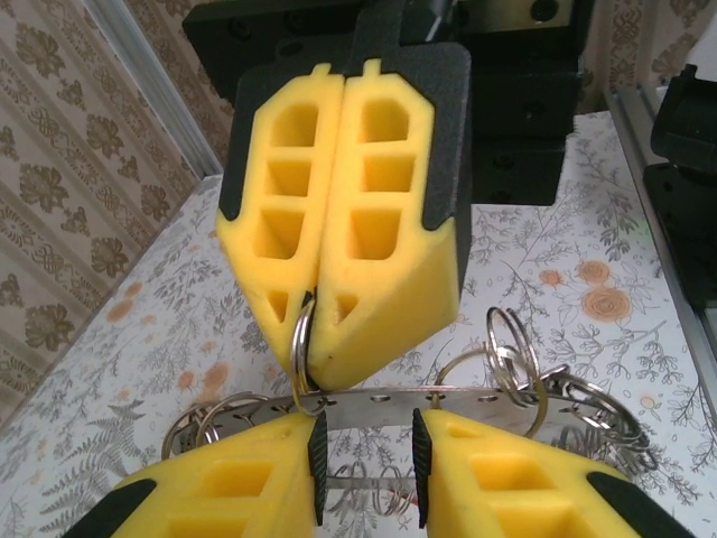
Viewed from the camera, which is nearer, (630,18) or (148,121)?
(630,18)

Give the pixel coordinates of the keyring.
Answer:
(491, 351)

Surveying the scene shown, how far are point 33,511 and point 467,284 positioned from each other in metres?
0.48

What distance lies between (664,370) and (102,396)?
566mm

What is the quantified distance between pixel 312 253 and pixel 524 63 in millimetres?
77

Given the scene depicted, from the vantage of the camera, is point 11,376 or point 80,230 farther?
point 80,230

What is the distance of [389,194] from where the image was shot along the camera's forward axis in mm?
84

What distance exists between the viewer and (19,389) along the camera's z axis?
56.5cm

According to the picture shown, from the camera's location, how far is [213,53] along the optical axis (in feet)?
0.39

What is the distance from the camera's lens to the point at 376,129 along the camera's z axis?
0.307 feet

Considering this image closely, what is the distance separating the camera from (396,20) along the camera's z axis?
93 millimetres

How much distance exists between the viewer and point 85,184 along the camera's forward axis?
0.67 metres

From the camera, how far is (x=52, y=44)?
636mm

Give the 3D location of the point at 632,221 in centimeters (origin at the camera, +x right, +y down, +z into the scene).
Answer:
(27.9, -5.0, 44.7)

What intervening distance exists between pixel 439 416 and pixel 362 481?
292 millimetres

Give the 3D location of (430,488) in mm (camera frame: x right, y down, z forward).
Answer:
(13, 41, 81)

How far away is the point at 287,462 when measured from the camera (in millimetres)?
69

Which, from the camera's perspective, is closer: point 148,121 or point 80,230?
point 80,230
